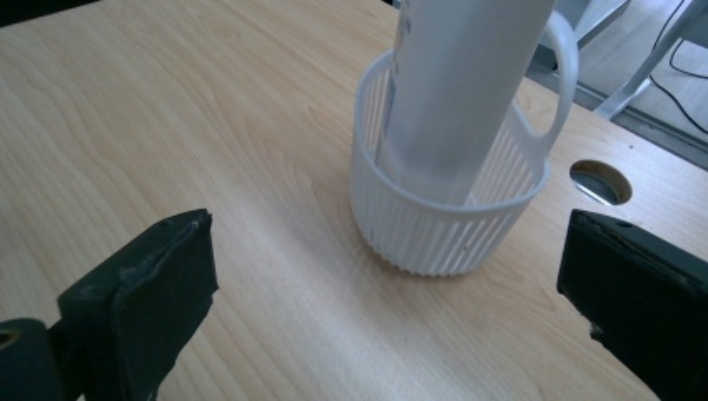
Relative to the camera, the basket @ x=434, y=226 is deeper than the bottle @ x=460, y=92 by 4.0 centimetres.
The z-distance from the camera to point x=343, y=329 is 21.9 centimetres.
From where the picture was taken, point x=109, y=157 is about 29.3 centimetres away.
